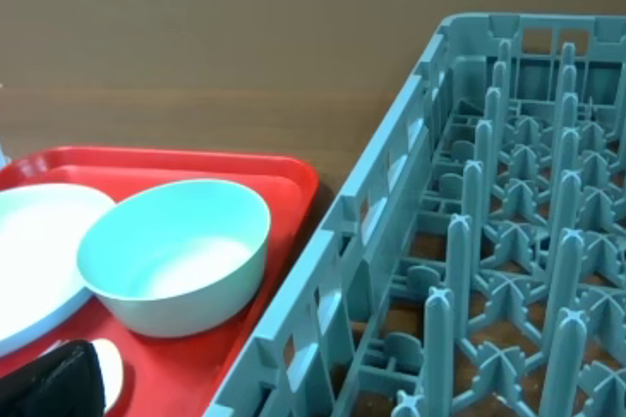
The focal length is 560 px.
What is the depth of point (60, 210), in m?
0.454
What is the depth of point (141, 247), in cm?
38.5
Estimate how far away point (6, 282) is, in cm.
38.7
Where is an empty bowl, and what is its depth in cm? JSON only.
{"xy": [177, 256], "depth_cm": 39.3}
